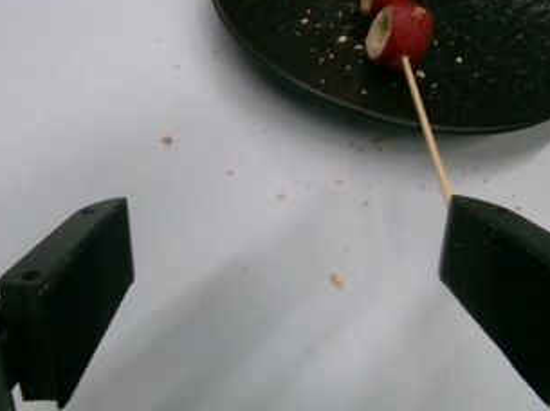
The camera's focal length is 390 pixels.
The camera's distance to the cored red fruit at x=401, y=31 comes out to 0.176 metres.
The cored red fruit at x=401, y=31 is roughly 0.030 metres across.
